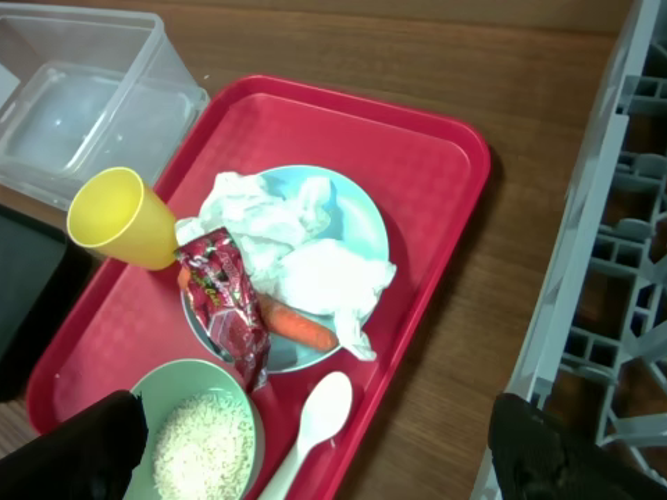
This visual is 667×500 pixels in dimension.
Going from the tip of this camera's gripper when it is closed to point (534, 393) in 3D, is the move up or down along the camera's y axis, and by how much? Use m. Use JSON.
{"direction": "down", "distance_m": 0.036}

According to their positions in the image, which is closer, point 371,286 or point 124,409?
point 124,409

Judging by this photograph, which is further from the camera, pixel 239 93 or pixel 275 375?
pixel 239 93

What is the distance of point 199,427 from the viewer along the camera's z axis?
0.348 metres

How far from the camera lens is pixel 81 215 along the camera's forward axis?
384mm

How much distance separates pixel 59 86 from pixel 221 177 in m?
0.365

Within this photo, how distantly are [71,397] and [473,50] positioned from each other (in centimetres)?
49.9

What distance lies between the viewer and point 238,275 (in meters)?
0.345

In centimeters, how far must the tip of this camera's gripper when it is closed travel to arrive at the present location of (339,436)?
25.3

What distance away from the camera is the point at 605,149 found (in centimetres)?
25.8

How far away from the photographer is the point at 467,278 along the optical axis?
0.354 meters

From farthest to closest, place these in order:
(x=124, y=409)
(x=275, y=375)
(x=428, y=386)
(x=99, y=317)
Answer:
(x=99, y=317) > (x=275, y=375) > (x=428, y=386) > (x=124, y=409)

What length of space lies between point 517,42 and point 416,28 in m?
0.102

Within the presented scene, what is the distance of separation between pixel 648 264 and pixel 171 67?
17.43 inches

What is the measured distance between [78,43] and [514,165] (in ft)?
1.678

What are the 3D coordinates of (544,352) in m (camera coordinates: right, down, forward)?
(0.103, 0.050, 0.225)

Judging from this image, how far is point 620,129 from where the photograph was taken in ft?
0.855

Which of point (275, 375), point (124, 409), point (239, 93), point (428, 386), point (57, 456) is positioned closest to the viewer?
point (57, 456)

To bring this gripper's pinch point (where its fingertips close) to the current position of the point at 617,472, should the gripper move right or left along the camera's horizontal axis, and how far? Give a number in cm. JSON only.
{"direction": "right", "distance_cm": 4.3}

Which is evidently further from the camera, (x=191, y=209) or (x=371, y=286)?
(x=191, y=209)

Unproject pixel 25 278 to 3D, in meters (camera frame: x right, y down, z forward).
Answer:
(-0.337, 0.031, 0.476)

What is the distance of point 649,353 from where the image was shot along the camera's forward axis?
27.4 cm

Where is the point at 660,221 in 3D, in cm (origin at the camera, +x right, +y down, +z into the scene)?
(22.6, -2.0, 31.9)

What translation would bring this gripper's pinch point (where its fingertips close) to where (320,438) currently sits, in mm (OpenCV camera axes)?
(-5, 101, 229)

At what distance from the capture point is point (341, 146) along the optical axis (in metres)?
0.431

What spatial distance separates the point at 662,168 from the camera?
324 mm

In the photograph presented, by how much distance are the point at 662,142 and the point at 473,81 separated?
0.160 m
